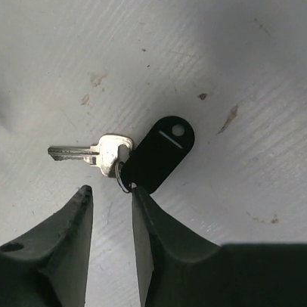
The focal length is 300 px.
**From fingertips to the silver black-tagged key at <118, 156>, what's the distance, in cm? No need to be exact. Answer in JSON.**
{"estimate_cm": 2}

